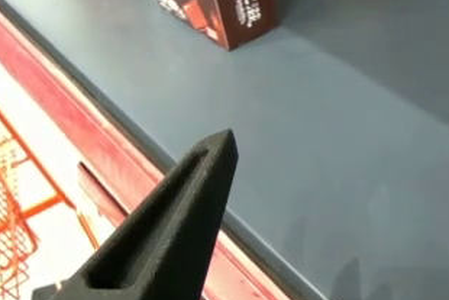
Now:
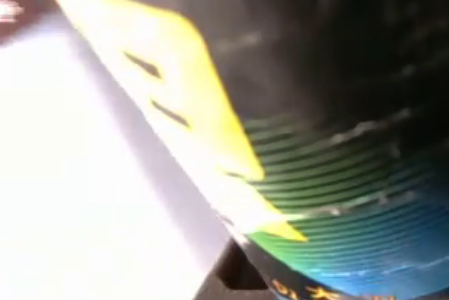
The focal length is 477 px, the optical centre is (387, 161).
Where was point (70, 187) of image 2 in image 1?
[334, 106]
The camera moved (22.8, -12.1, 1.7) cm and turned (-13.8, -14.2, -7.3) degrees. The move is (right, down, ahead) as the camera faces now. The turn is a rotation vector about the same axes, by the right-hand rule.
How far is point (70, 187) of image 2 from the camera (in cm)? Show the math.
Same point in image 1: (334, 106)
Lens distortion: small
Corrected for the turn = (334, 106) rotated by (13.8, 14.2, 7.3) degrees = (469, -16)
Parallax in x = 469 - 70 = 399 px
Pixels from centre = 469 - 387 = 82 px
Depth = (focal length * move right - pixels from centre * move ahead) / parallax = (477 * 22.8 - 82 * 1.7) / 399 = (10875.6 - 139.4) / 399 = 10736.2 / 399 = 26.9 cm
